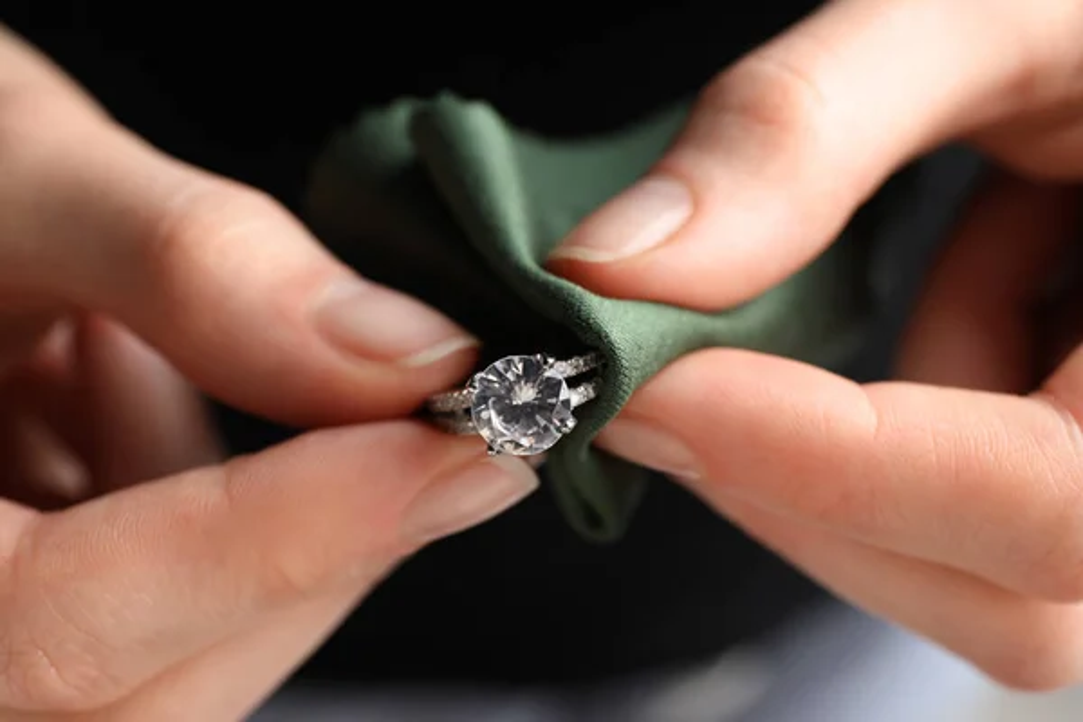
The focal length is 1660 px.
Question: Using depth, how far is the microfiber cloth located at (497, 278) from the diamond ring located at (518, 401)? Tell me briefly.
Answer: I get 1.1 inches.

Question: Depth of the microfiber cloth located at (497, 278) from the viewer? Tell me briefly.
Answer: 8.0 inches.

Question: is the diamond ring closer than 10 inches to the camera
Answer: Yes.

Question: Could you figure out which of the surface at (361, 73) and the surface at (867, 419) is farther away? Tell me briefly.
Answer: The surface at (361, 73) is deeper.

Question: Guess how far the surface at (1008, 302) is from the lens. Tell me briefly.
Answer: 9.7 inches, roughly.

